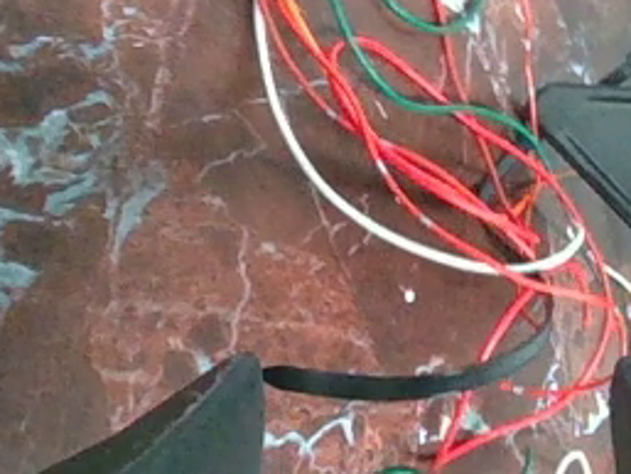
* **larger camera distance the spot at pixel column 310, row 84 or the spot at pixel column 565, row 173:** the spot at pixel column 565, row 173
* **nearer to lens (the spot at pixel column 408, row 101 / the spot at pixel column 276, row 116):** the spot at pixel column 276, row 116
* **point-to-point distance the spot at pixel column 276, row 116–the spot at pixel column 408, row 101:** 1.9 inches
* **range to the spot at pixel column 592, row 106:** 11.2 inches
* **the spot at pixel column 509, row 256/the spot at pixel column 45, row 237 closer to camera:** the spot at pixel column 45, row 237
* **measured distance the spot at pixel column 45, row 237 to the spot at pixel column 509, row 256:** 6.1 inches
* **distance the spot at pixel column 310, row 84 to the spot at pixel column 592, row 106:** 4.1 inches
